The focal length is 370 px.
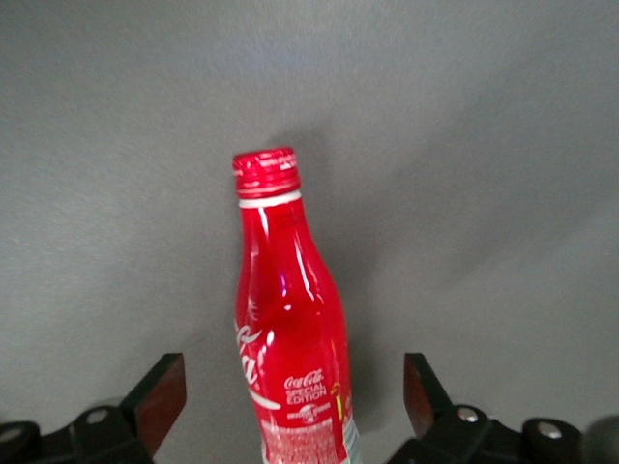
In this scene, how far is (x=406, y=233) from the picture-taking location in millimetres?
192

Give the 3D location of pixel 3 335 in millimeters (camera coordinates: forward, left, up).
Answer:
(180, 152, -51)

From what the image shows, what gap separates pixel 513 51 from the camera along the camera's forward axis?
175 mm

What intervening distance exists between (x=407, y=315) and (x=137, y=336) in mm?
142

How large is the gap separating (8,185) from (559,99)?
10.33 inches

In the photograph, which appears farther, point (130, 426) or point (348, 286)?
point (348, 286)

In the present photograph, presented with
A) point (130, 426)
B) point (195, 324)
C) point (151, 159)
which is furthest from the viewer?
point (195, 324)

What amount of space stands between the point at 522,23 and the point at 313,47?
0.324ft

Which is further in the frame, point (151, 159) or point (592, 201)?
point (592, 201)

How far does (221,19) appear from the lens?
0.16 metres

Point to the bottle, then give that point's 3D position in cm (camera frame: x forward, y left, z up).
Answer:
[289,329], at (15.0, 1.0, -3.9)

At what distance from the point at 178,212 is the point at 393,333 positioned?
0.13 metres

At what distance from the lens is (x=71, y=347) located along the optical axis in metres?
0.19

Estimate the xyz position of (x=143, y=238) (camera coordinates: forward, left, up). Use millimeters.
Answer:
(177, 81, -3)

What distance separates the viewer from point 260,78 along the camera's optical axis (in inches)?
6.54

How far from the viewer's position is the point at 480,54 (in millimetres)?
174

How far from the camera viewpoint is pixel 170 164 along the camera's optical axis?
17.0 centimetres

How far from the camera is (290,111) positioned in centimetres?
17.1
